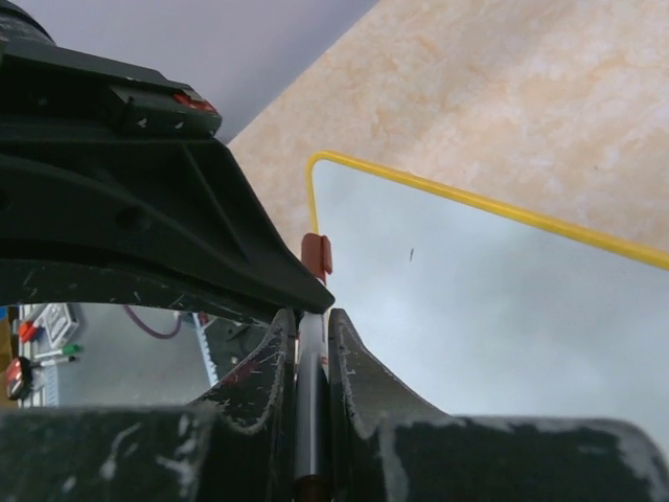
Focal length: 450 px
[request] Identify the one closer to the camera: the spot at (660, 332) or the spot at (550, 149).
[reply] spot at (660, 332)
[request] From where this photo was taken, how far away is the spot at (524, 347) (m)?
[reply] 0.268
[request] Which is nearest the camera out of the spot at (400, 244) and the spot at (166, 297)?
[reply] spot at (166, 297)
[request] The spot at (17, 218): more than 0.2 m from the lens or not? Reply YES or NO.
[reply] NO
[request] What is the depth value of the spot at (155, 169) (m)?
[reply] 0.148
